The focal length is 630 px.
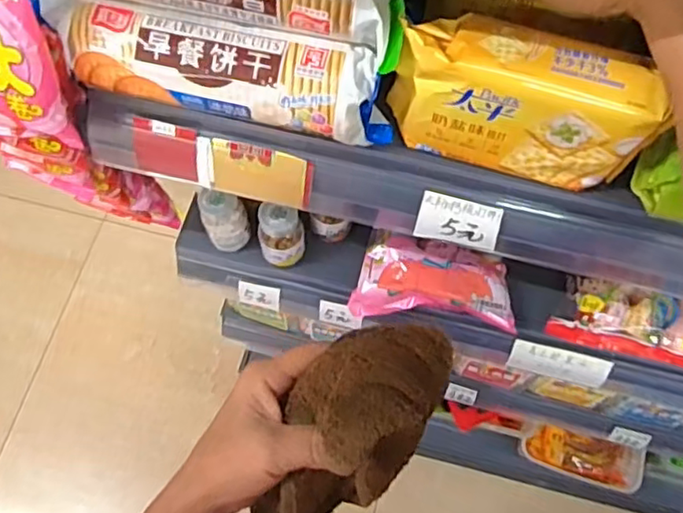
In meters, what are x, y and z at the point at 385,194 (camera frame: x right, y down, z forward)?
(0.043, -0.060, 0.609)

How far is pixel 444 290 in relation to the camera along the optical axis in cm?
58.6

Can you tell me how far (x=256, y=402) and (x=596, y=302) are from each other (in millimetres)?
387

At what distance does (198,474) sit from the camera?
0.330 meters

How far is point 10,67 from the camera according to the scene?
0.350 metres

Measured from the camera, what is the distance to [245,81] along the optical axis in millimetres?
363

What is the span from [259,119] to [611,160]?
0.207m

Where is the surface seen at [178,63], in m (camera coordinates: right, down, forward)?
(-0.095, -0.113, 0.365)

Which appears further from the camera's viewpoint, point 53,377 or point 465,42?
point 53,377

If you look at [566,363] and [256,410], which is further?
[566,363]

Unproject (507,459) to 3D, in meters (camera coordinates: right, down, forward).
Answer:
(0.252, 0.308, 0.953)

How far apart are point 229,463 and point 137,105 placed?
0.247m

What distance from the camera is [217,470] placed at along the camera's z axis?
1.059ft

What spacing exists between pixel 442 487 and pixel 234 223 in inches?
26.29

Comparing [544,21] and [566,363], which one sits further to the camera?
[566,363]

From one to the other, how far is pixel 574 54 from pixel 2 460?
1065 millimetres

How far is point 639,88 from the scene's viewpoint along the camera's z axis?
318 millimetres

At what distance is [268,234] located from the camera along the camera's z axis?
0.600 metres

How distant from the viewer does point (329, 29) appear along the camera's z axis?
0.351m

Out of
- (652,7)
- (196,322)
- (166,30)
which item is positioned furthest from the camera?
(196,322)

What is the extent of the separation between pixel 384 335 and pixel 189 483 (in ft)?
0.423

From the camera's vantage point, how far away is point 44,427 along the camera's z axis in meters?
1.072

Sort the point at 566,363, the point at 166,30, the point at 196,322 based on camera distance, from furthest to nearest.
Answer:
the point at 196,322, the point at 566,363, the point at 166,30
